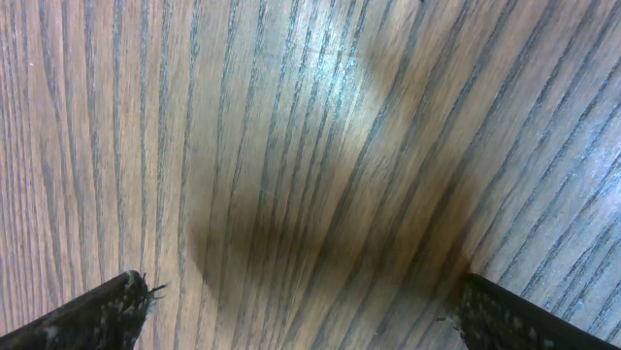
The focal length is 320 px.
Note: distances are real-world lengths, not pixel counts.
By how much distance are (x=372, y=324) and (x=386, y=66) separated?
0.084m

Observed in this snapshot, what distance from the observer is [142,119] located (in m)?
0.111

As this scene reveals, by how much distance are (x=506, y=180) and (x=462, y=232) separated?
1.9 cm

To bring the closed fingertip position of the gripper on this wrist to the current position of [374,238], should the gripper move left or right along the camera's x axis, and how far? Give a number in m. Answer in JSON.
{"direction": "right", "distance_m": 0.021}

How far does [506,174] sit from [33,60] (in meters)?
0.166

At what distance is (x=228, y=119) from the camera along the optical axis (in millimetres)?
101

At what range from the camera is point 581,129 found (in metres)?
0.076

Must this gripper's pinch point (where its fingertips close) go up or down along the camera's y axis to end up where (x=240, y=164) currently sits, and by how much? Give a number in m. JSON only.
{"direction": "up", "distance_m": 0.038}

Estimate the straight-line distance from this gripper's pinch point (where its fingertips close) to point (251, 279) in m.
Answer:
0.030

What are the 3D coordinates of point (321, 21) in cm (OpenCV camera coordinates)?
(0.4, -4.1, 8.5)

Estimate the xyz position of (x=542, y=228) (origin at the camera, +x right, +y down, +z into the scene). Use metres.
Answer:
(0.064, 0.015, 0.084)

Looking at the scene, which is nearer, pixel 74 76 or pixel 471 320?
pixel 471 320

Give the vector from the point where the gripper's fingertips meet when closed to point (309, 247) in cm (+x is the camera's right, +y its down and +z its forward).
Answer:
(0.1, -1.0, 1.1)

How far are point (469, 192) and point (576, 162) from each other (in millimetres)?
26

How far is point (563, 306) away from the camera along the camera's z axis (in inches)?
3.49

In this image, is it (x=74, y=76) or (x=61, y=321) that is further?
(x=74, y=76)

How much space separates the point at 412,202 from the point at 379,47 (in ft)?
0.146

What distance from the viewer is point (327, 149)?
9.5 centimetres

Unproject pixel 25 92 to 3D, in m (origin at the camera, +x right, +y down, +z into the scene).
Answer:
(-0.111, -0.032, 0.123)

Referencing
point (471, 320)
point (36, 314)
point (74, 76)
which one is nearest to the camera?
point (471, 320)

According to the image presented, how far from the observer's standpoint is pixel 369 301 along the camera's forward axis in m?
0.106

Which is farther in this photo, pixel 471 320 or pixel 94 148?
pixel 94 148

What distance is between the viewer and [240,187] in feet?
0.351

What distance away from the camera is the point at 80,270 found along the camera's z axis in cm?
14.4

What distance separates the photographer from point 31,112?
0.125 m

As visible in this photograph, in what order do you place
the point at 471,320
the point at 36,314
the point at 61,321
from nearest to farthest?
the point at 61,321 < the point at 471,320 < the point at 36,314

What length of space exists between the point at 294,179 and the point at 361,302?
48 mm
